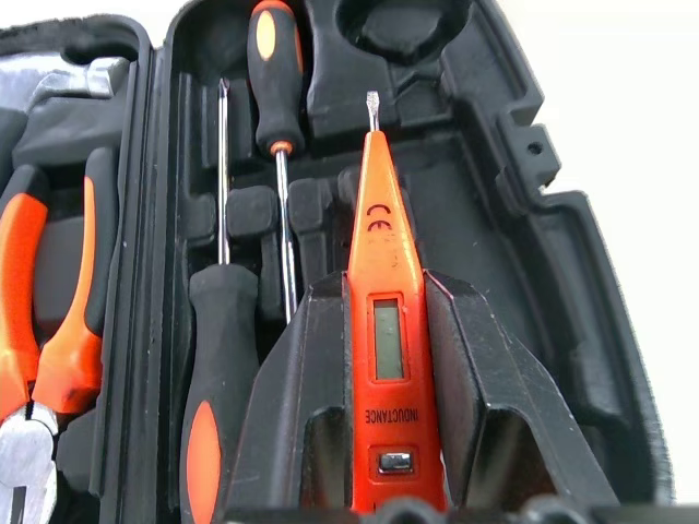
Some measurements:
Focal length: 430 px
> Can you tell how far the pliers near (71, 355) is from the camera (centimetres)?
13.7 centimeters
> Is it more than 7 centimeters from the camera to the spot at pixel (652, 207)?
Yep
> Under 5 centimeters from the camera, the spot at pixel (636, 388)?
Nope
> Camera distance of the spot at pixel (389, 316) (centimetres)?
8.3 centimeters
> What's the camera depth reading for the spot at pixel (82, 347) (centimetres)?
13.9 centimeters
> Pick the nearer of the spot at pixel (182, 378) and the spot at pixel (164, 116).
The spot at pixel (182, 378)
